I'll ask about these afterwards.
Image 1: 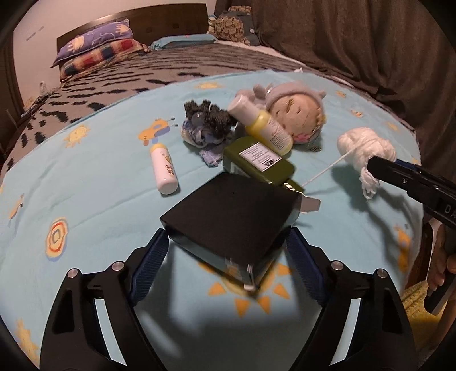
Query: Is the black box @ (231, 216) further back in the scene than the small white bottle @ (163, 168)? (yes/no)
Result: No.
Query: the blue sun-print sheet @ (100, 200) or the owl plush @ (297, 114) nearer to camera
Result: blue sun-print sheet
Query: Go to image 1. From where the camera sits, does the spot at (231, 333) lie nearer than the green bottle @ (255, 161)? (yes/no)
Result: Yes.
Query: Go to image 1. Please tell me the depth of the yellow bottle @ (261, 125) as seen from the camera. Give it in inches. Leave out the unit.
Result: 6.5
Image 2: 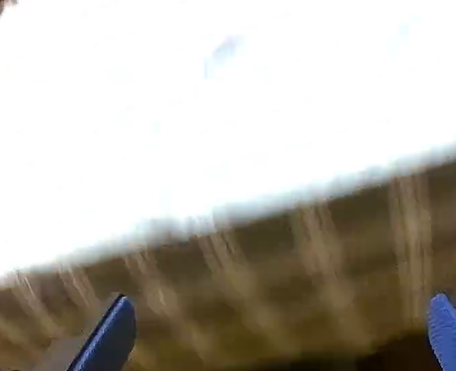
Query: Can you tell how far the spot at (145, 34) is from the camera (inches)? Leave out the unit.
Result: 9.1
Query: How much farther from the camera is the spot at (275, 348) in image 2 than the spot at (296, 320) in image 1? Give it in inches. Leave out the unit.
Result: 5.6
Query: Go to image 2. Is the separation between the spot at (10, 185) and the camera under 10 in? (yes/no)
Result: Yes.
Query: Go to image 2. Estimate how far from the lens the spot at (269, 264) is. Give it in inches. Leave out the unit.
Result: 7.0
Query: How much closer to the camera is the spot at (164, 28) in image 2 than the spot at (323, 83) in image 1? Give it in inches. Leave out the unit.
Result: 10.1
